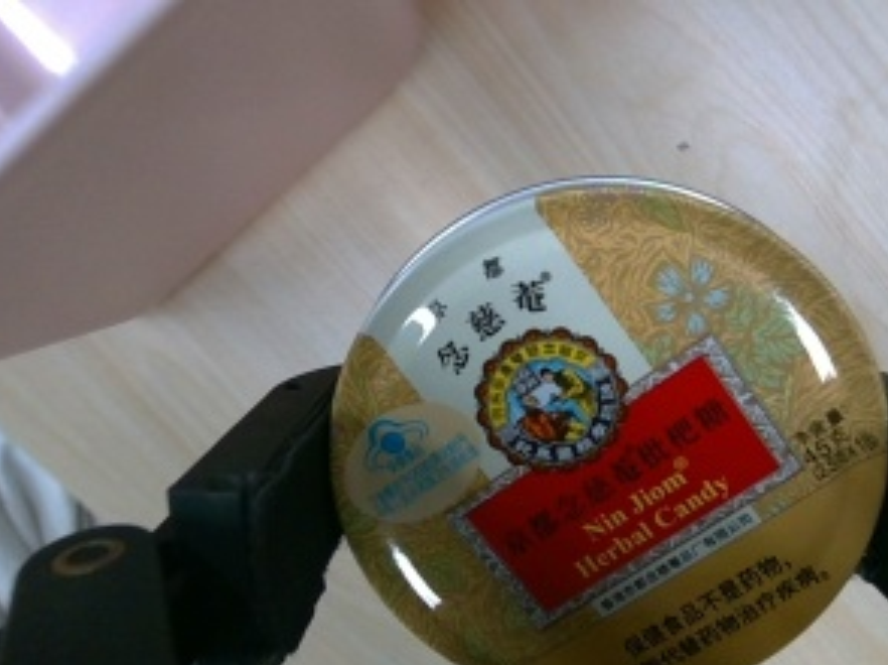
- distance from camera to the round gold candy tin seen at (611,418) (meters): 0.070
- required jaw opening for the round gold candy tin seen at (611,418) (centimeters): 6.0
